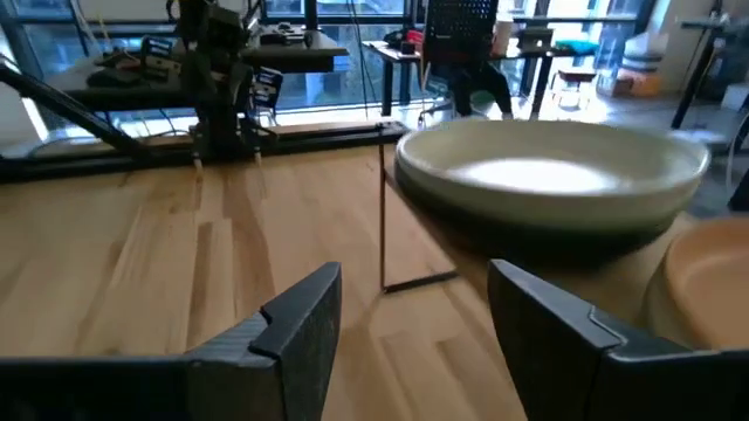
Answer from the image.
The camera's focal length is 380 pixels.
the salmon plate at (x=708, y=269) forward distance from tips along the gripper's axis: 0.084 m
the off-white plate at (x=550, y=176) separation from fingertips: 0.237 m
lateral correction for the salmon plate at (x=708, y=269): right
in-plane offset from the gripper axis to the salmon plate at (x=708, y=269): right by 0.167 m, down by 0.046 m
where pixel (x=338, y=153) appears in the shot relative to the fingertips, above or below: above
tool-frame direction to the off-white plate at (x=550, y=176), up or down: down
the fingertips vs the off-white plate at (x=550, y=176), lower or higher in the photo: lower
